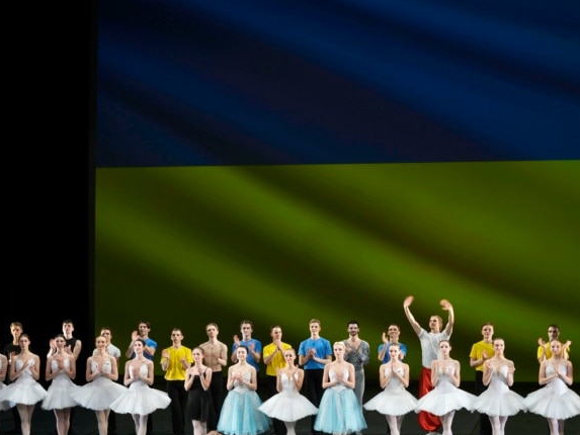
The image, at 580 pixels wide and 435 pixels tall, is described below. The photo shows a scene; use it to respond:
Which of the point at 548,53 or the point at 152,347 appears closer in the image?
the point at 152,347

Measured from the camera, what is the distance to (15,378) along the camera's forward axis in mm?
15429

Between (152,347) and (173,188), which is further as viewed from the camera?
(173,188)

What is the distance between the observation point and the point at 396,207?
70.0 feet

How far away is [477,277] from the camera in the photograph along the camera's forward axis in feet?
69.0

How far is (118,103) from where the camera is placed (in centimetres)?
2217

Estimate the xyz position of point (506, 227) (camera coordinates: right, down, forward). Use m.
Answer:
(3.58, 0.16, 21.00)

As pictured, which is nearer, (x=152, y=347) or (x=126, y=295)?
(x=152, y=347)

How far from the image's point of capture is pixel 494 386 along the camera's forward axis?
1396 cm

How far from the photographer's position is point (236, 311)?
21656 millimetres

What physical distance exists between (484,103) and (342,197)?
286cm

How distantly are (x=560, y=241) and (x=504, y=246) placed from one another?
0.91 m

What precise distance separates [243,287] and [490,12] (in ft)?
20.5

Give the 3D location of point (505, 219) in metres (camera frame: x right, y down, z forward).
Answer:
(3.57, 0.03, 21.03)

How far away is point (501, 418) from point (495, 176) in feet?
25.9

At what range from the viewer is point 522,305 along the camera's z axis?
2092 cm

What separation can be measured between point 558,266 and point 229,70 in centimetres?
648

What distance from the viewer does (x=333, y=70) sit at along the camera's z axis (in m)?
21.7

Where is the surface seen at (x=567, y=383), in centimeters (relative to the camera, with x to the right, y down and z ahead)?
(309, 185, 1415)

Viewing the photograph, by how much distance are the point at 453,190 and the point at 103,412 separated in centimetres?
850

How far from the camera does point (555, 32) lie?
69.2ft
